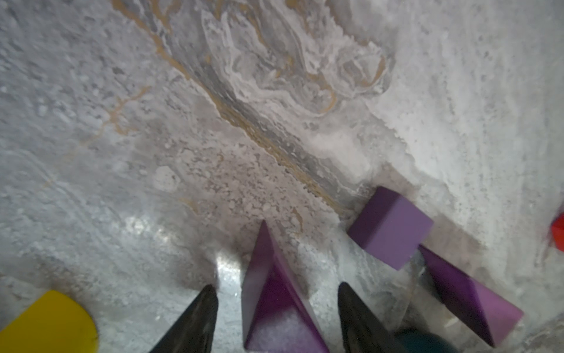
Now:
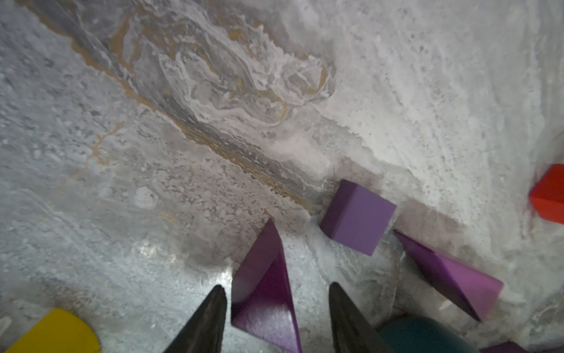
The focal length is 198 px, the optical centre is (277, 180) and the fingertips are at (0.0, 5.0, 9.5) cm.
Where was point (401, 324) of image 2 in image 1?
[408, 338]
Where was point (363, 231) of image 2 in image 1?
[397, 245]
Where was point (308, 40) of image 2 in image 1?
[372, 24]
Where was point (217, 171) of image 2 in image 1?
[249, 160]
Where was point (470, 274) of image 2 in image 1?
[496, 301]
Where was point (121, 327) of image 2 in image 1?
[122, 316]
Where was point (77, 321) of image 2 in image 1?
[74, 306]
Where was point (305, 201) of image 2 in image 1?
[337, 204]
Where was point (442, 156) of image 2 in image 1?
[481, 175]
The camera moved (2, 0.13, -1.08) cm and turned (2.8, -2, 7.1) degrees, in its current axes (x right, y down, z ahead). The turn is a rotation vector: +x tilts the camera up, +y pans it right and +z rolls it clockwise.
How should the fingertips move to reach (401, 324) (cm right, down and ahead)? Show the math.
Same point in image 1: (408, 338)
Lens distortion: small
With the camera's turn undone = (408, 338) rotated by (-2.8, 2, -7.1) degrees = (444, 340)
Parallax in x = 444 − 401 = 43 px
Pixels from centre = 444 − 277 = 167 px
Depth = (focal length × move right − pixels from centre × move ahead) ÷ parallax = (198 × 2 − 167 × (-1.08)) ÷ 43 = (396 − (-180.36)) ÷ 43 = 576.36 ÷ 43 = 13.4 cm
Right of the camera ≈ 8.5 cm
Down from the camera ≈ 9.2 cm
Offset = (right, down, depth) − fingertips = (8.5, 9.2, 13.4) − (0.0, 5.0, 9.5) = (8.5, 4.2, 3.9) cm
Between the fingers? no
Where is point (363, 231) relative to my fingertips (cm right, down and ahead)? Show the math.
Same point in image 1: (397, 245)
Lens distortion: small
With the camera's turn undone = (397, 245) rotated by (-2.8, 2, -7.1) degrees = (417, 241)
Parallax in x = 417 − 363 = 54 px
Pixels from centre = 417 − 277 = 140 px
Depth = (focal length × move right − pixels from centre × move ahead) ÷ parallax = (198 × 2 − 140 × (-1.08)) ÷ 54 = (396 − (-151.2)) ÷ 54 = 547.2 ÷ 54 = 10.1 cm
Right of the camera = (x − centre x) × depth ÷ focal length = (363 − 277) × 10.1 ÷ 198 = 4.4 cm
Down from the camera = (y − centre y) × depth ÷ focal length = (231 − 180) × 10.1 ÷ 198 = 2.6 cm
Offset = (right, down, depth) − fingertips = (4.4, 2.6, 10.1) − (0.0, 5.0, 9.5) = (4.4, -2.4, 0.6) cm
Between the fingers? no
